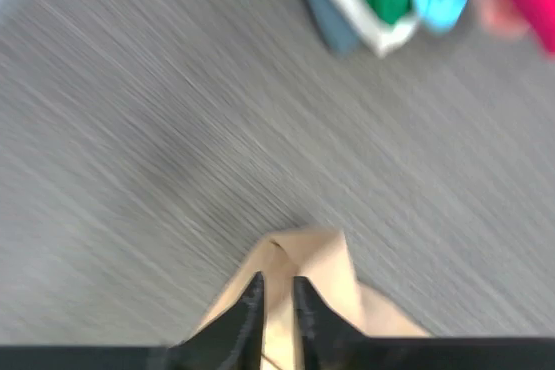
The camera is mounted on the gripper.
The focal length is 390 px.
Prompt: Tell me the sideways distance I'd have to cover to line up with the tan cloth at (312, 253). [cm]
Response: right 1.8 cm

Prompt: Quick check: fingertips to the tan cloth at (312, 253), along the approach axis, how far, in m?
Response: 0.066 m

